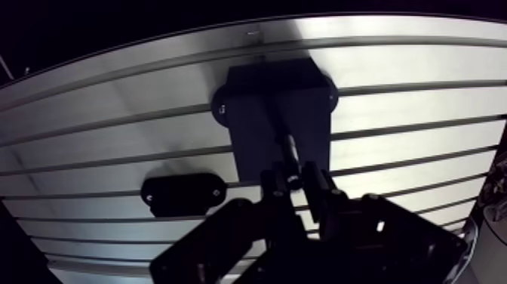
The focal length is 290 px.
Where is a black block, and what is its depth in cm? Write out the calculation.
Position in the image: (253, 98)
Edge pixels: (225, 127), (334, 109)
Span in pixels = sqrt((334 - 225)^2 + (127 - 109)^2) = 110 px
Physical span ≈ 7.9 cm
Depth = focal length * physical span / span in pixels = 290 * 7.9 / 110 = 20.8 cm
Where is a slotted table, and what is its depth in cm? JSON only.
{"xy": [415, 60], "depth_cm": 23.9}
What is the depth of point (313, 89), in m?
0.189
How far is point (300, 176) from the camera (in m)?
0.176
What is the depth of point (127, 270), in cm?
44.0
